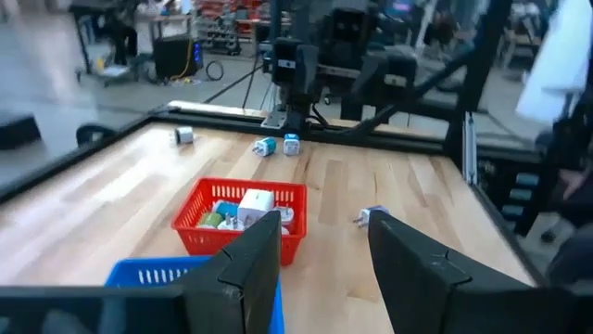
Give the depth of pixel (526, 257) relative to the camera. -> 0.405 meters or so.
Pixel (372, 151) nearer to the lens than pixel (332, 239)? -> No.
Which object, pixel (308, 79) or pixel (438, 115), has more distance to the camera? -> The more distant is pixel (438, 115).
